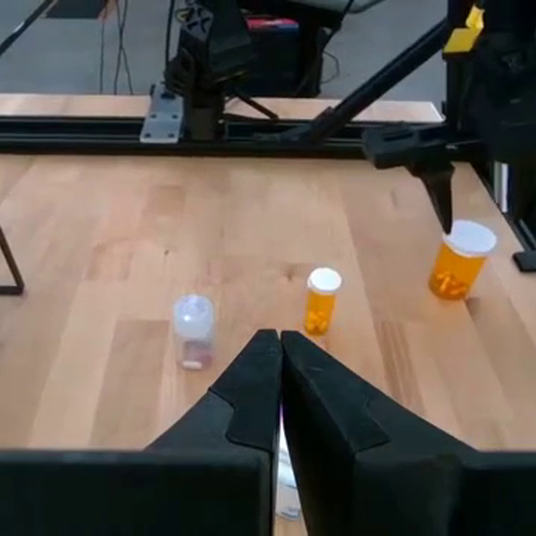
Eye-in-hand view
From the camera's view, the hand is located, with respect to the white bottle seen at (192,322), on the right.
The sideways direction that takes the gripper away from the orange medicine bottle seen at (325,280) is left.
